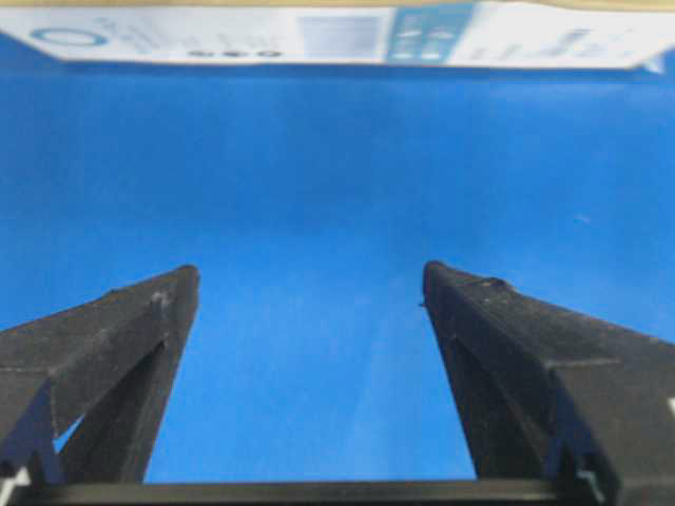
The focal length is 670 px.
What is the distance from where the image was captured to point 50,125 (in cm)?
24.0

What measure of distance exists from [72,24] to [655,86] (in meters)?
0.19

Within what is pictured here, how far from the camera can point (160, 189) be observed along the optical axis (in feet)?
0.79

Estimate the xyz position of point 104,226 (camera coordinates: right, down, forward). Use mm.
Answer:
(-79, -8, 240)

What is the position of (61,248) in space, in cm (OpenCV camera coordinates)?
(-9.5, 0.0, 24.0)

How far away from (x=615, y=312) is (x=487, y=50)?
0.10m

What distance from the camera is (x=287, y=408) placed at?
0.776 feet

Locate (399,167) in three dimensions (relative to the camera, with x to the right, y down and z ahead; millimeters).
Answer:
(26, -29, 236)

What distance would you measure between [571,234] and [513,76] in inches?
2.31

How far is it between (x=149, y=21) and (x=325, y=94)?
71 millimetres

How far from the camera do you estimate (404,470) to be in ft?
0.77

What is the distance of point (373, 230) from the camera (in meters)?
0.24

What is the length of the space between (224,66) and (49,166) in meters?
0.07

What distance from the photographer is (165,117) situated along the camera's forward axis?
23.8 cm

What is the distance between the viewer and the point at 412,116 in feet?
0.77

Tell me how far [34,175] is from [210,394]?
10.1cm

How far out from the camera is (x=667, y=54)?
8.96 inches

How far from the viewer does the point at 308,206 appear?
237mm
